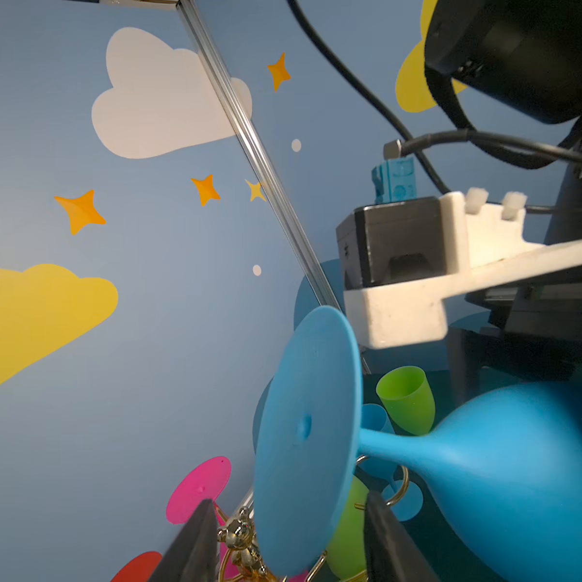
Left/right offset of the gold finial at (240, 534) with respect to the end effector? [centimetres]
Left 3.2 centimetres
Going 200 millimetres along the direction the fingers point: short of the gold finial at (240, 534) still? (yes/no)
No
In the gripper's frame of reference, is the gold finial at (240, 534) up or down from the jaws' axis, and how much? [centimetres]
Down 14.0 centimetres
